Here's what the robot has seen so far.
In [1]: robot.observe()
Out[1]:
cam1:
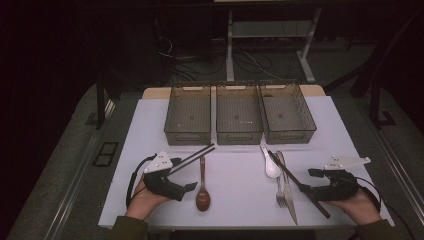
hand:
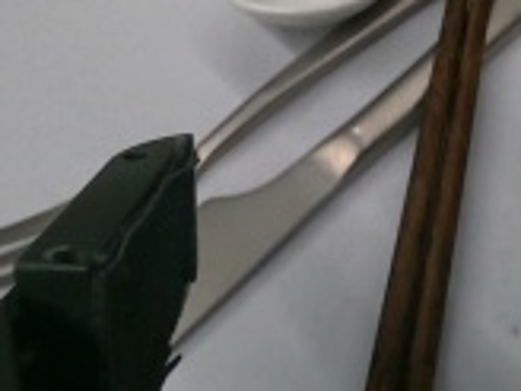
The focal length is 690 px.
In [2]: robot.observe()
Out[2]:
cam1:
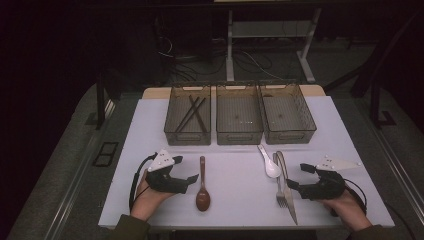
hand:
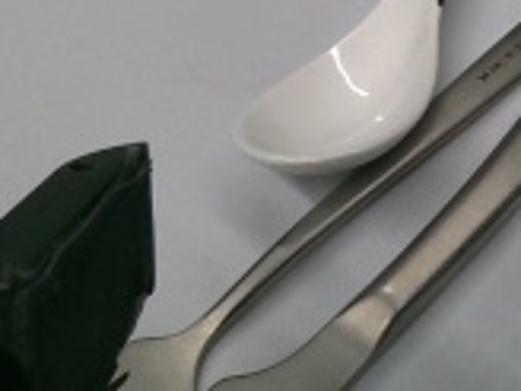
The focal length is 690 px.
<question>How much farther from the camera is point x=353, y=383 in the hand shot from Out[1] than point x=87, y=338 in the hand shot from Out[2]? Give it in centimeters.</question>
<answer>6.1 cm</answer>
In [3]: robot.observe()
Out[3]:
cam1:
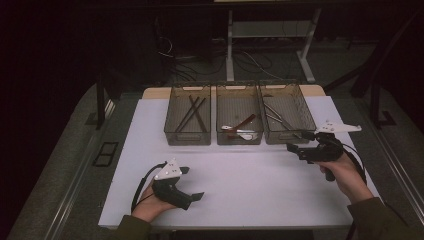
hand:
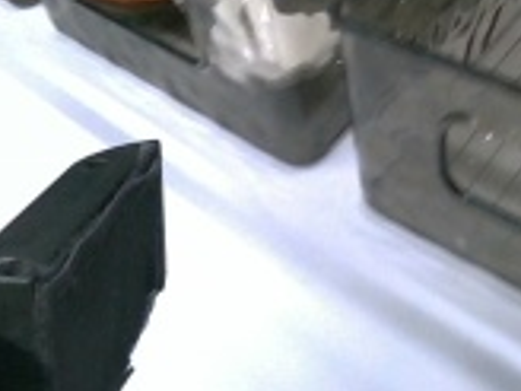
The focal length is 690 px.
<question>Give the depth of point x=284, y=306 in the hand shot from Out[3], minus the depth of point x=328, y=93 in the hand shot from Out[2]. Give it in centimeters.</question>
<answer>2.8 cm</answer>
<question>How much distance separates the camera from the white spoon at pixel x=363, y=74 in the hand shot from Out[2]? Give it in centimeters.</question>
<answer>17.7 cm</answer>
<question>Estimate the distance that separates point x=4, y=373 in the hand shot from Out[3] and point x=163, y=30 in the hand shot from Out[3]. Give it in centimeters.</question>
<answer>19.0 cm</answer>
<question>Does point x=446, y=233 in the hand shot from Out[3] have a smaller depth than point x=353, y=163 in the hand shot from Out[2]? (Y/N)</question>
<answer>N</answer>
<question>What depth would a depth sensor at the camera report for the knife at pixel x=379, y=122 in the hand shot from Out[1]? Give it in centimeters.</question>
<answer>16.0 cm</answer>
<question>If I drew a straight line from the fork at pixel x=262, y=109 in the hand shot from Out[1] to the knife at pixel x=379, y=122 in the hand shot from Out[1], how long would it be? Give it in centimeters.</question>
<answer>3.0 cm</answer>
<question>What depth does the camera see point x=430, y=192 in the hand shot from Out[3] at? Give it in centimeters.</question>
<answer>18.7 cm</answer>
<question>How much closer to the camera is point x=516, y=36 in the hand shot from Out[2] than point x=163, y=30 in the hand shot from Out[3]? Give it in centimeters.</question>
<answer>6.8 cm</answer>
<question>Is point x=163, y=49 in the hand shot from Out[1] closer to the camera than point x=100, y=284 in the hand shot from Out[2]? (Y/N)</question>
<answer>N</answer>
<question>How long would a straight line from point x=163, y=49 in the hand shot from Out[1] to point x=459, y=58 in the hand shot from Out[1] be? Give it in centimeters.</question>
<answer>7.9 cm</answer>
